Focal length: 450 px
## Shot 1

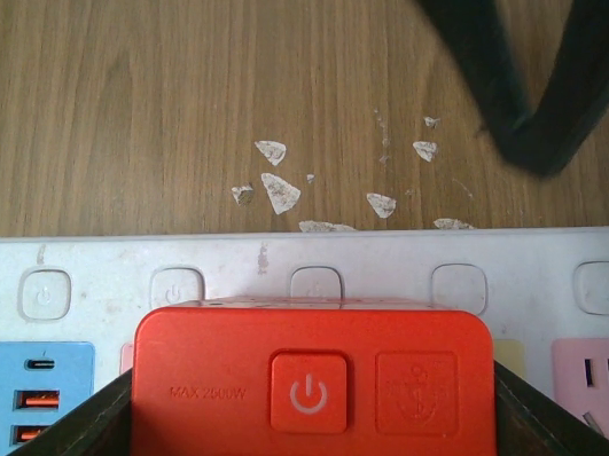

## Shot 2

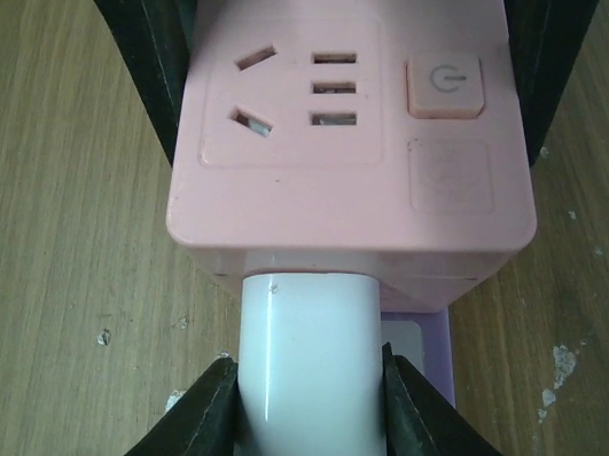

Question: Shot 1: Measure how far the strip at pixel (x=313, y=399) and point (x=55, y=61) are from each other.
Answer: 0.186 m.

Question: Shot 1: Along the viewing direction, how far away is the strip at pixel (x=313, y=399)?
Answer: 0.069 m.

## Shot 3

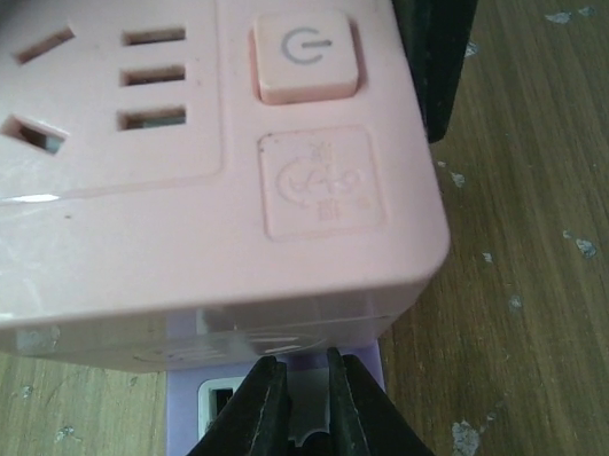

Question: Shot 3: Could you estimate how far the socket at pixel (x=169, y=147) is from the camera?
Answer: 0.052 m.

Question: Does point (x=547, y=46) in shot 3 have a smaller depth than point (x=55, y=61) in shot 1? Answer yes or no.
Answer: Yes.

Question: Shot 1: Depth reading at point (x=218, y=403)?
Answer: 0.071 m.

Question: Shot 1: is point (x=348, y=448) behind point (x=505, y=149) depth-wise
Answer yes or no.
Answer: No.

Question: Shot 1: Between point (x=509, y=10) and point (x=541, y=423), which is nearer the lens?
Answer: Point (x=541, y=423).

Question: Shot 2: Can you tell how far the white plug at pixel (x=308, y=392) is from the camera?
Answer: 0.075 m.

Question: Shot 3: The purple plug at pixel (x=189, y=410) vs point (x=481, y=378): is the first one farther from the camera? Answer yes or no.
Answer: No.

